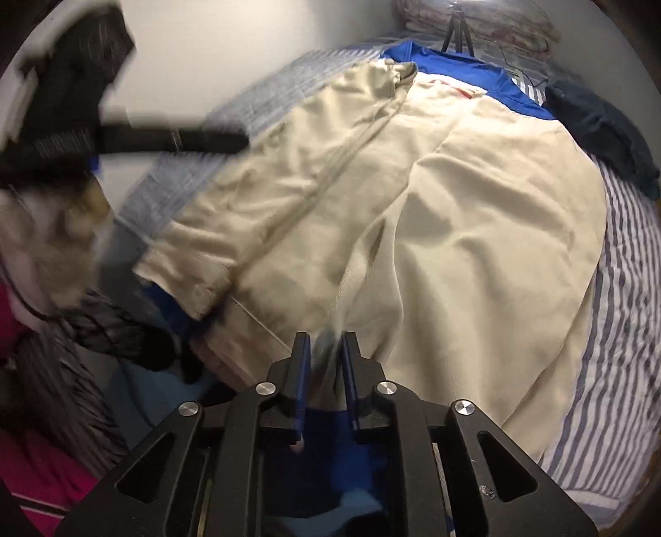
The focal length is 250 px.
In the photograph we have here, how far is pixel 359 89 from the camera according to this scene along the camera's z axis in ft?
1.06

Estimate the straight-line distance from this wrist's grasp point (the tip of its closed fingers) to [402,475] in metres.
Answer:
0.09

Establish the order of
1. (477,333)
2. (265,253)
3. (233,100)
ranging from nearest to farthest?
1. (477,333)
2. (265,253)
3. (233,100)

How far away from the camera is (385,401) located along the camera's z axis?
70mm

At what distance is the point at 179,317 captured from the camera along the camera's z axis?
231 millimetres

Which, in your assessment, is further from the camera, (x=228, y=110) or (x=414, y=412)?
(x=228, y=110)

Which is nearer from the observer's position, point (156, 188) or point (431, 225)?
point (431, 225)

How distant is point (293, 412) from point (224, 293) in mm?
178

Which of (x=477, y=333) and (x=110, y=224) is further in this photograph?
(x=110, y=224)

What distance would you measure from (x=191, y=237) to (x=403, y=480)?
28.3cm

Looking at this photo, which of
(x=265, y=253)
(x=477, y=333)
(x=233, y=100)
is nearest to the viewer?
(x=477, y=333)

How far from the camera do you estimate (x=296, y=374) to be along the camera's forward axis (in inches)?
3.33

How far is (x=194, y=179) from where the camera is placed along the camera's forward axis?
333 mm

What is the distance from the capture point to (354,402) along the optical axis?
7.2 centimetres

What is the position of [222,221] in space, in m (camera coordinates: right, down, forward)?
(-0.111, -0.053, 0.257)

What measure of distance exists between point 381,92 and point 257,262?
316mm

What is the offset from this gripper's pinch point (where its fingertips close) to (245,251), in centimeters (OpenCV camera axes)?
(-7.5, -5.4, 10.1)

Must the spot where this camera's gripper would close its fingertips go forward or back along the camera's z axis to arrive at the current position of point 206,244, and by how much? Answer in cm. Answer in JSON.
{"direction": "forward", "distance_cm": 11.6}

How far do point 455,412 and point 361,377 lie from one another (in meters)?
0.04

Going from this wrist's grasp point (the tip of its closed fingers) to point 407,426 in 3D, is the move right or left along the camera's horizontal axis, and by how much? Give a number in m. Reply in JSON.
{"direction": "right", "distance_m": 0.022}

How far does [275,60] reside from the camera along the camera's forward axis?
20.31 inches

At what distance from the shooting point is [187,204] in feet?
0.98

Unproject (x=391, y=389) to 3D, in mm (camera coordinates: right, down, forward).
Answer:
(22, 39, 75)

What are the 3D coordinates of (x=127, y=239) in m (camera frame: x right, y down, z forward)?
(-0.362, -0.055, 0.363)

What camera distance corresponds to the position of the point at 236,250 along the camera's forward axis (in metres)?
0.23

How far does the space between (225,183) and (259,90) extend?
0.36 meters
